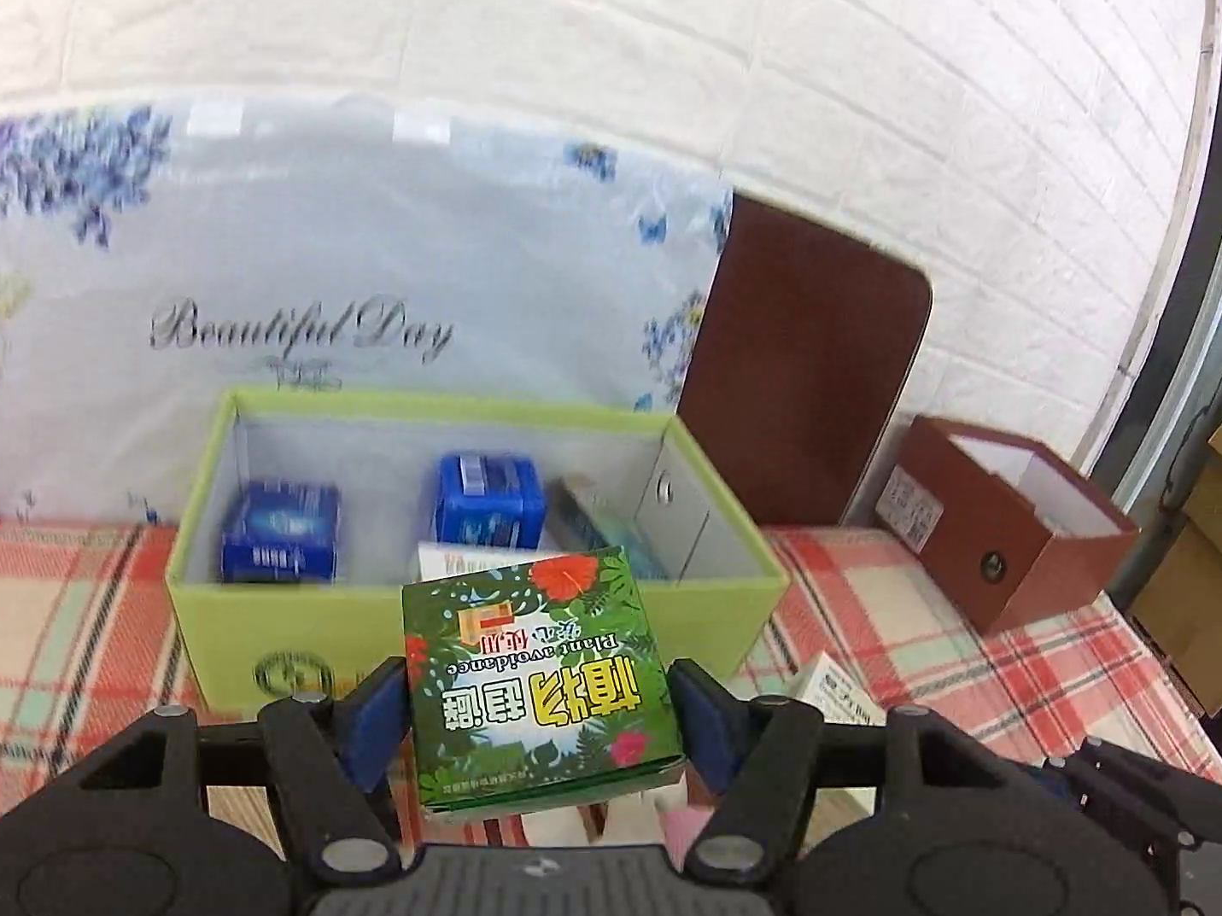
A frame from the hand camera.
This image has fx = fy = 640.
Operator: If I flick the brown box seen at (1011, 533) sideways toward whichever left-or-right border of the image is closest, does it go left or right?
A) left
B) right
Robot: B
Operator: If you swept your gaze across the photo from one side edge to the other, which edge, right or left, should you start from to reach the plaid cloth seen at (15, 644) as late as possible?
A) right
B) left
Robot: A
